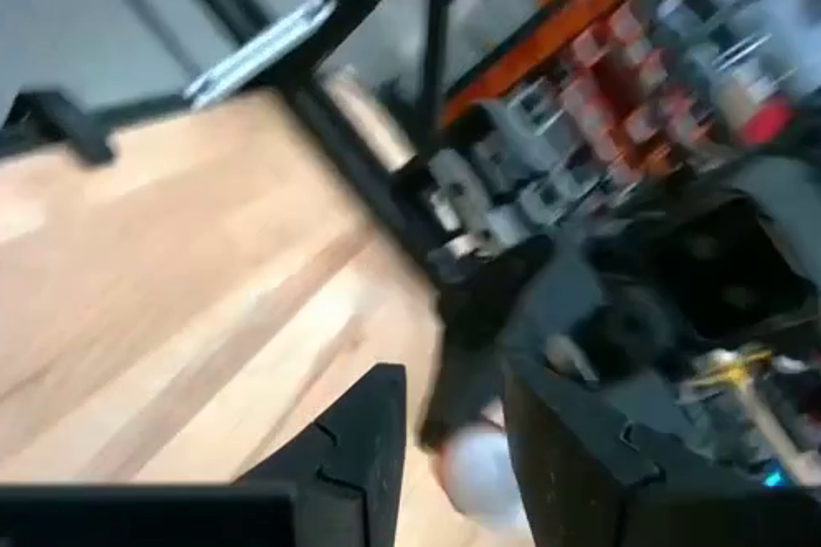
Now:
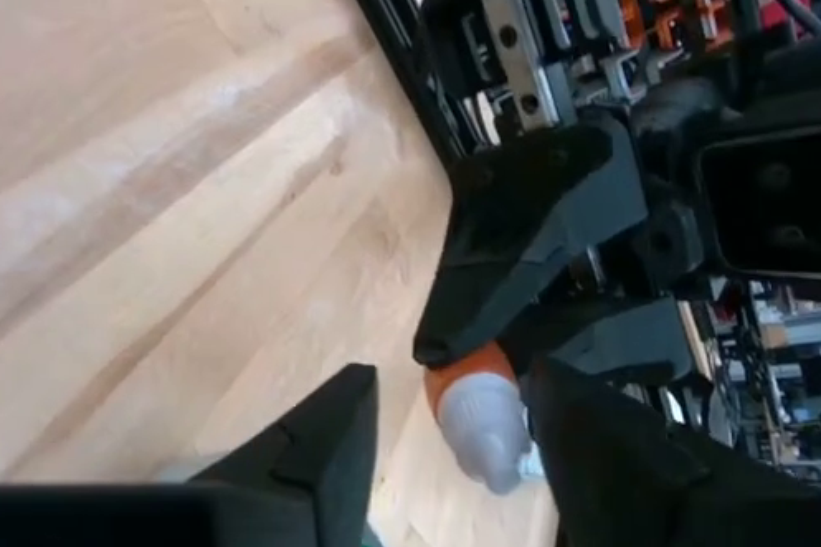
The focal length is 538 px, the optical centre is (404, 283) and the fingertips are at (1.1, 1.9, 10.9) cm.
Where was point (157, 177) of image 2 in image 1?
[195, 380]
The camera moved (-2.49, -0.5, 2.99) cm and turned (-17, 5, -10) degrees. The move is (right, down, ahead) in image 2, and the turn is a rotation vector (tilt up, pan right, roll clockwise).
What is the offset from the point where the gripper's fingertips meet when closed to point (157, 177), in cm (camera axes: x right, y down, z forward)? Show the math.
Match in image 1: (195, 380)
Lens distortion: small
With the camera's turn undone = (195, 380) rotated by (17, -5, 10) degrees = (138, 177)
Shift in x = 138 - 157 = -19 px
Pixels from centre = 138 - 404 = -266 px
Depth = (focal length × move right - pixels from centre × move ahead) / shift = (538 × (-2.49) - (-266) × 2.99) / (-19) = (-1339.62 - (-795.34)) / (-19) = -544.28 / (-19) = 28.6 cm
Right of the camera = (x - centre x) × depth / focal length = (157 - 404) × 28.6 / 538 = -13.1 cm
Down from the camera = (y - centre y) × depth / focal length = (177 - 283) × 28.6 / 538 = -5.6 cm
From the fingertips = (right, down, depth) - fingertips = (-13.1, -5.6, 28.6) - (1.1, 1.9, 10.9) = (-14.2, -7.5, 17.7) cm
Between the fingers? no
